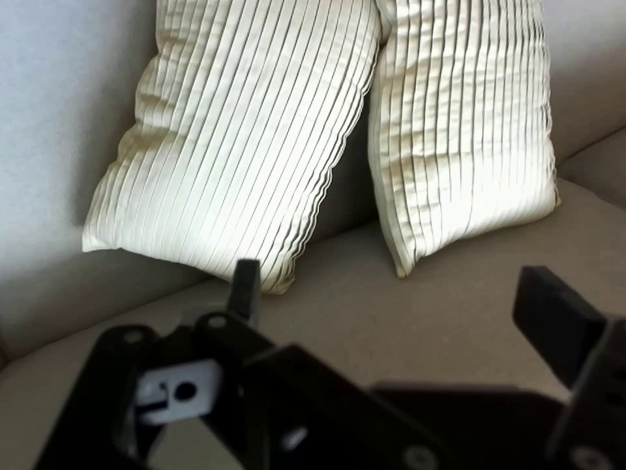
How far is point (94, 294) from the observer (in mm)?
677

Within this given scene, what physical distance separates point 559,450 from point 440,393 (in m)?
0.026

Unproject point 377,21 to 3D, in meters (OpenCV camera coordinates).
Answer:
(0.073, -0.244, 0.549)

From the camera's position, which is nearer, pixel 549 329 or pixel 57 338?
pixel 549 329

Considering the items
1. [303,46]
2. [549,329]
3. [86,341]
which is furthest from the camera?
[86,341]

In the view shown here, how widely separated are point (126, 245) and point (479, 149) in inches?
18.00

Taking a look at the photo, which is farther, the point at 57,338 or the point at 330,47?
the point at 57,338

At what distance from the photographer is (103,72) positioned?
1.881 ft

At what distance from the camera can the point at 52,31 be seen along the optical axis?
54.6 centimetres

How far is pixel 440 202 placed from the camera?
59.7 cm

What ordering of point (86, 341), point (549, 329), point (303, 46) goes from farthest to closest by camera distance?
point (86, 341) → point (303, 46) → point (549, 329)

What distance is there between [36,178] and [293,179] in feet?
1.085

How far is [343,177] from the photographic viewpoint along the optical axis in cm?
70.3

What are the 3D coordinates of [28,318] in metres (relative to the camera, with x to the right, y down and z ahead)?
(-0.402, 0.119, 0.658)

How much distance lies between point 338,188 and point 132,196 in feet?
0.959

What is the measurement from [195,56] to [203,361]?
46.4cm

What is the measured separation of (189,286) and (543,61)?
1.870ft

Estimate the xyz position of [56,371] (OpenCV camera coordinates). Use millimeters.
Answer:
(-342, 182, 623)

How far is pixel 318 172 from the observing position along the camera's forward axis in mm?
581

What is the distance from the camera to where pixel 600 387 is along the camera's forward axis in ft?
0.294

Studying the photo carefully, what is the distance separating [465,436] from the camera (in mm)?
85

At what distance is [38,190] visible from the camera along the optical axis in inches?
23.71
